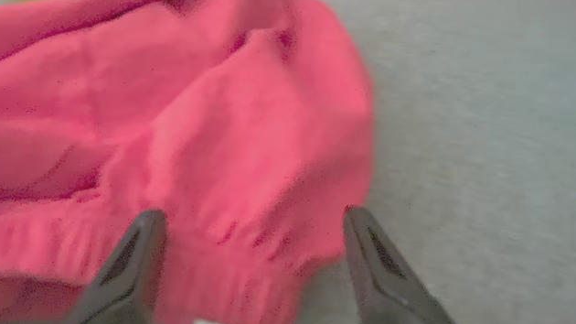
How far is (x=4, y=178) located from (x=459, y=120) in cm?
16.8

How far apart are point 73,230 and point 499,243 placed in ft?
0.42

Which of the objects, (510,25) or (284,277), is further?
(510,25)

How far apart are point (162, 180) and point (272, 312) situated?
4.2 centimetres

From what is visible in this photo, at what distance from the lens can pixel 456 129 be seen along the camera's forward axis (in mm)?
189

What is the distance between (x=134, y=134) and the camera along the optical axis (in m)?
0.13

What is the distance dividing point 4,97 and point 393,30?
196 millimetres

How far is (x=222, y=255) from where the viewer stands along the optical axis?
0.10 meters

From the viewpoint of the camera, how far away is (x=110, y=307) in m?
0.07

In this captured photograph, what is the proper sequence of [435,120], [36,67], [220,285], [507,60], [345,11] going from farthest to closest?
[345,11] → [507,60] → [435,120] → [36,67] → [220,285]

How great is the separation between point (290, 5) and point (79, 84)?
90 mm

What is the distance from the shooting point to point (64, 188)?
0.387 ft

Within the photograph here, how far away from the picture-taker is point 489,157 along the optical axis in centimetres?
17.7

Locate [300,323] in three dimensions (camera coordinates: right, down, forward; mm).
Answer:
(3, 46, 125)

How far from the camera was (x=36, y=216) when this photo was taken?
0.10 meters

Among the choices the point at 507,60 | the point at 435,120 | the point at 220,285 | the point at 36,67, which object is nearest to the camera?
the point at 220,285

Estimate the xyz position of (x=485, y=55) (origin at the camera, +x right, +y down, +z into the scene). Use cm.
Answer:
(9.7, -5.3, 23.1)

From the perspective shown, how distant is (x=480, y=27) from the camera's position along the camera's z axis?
0.25 m

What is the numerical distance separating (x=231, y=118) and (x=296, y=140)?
0.02 metres

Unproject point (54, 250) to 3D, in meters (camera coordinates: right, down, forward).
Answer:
(-0.054, 0.020, 0.098)

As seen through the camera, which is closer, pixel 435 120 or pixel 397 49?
pixel 435 120

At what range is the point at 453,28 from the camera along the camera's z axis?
252 mm

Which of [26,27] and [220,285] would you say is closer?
[220,285]
